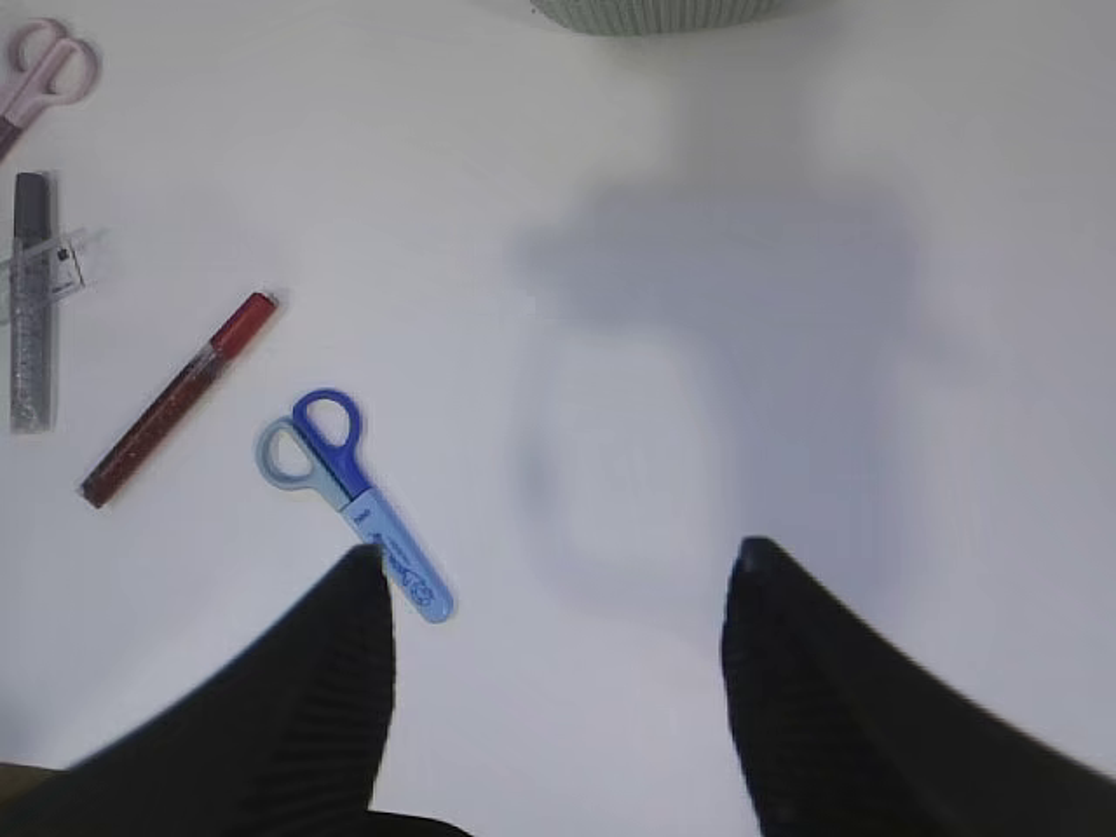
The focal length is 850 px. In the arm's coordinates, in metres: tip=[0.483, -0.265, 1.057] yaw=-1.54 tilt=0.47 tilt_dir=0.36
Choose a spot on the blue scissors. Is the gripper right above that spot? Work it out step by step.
Blue scissors: at (335, 475)
Where the gripper would land: (639, 447)
Gap right in the image ≈ -0.141 m
Gap up in the image ≈ -0.013 m
Image right, in the arm's axes = (cos(yaw), sin(yaw)) = (cos(-1.54), sin(-1.54)) = (0.031, -1.000)
Image up, in the arm's axes = (-sin(yaw), cos(yaw)) = (1.000, 0.031)
Move = gap right · image right + gap up · image up = -0.141 · (0.031, -1.000) + (-0.013) · (1.000, 0.031) = (-0.017, 0.141) m
New position = tip + move = (0.483, -0.265) + (-0.017, 0.141) = (0.466, -0.124) m
Length of the move = √((-0.017)² + 0.141²) = 0.142 m
Lined up (within 0.02 m)? 0.142 ≥ 0.02, so no
